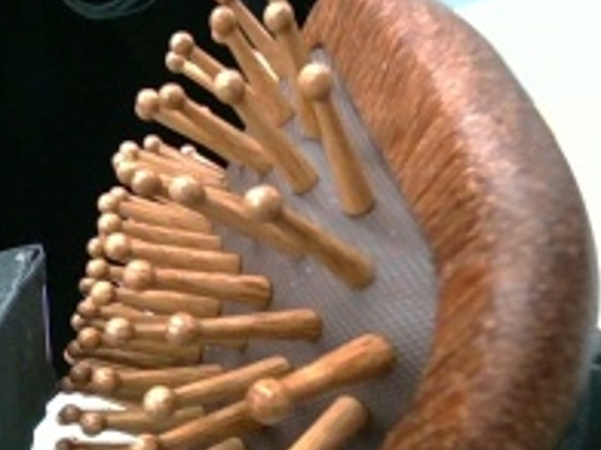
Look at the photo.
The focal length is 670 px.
- Depth to the surface at [56, 176], please. (Unit: meters) Just the number.
= 1.34
- Could you estimate how far the surface at [13, 215] is from the camera? (Unit: meters) Just the number.
= 1.27
- How far does the camera sit from the surface at [19, 62]? (Unit: meters) Just the number.
= 1.29
- I'm wondering how far the surface at [56, 176] is from the surface at [574, 65]. (Unit: meters) Just the number.
= 1.11
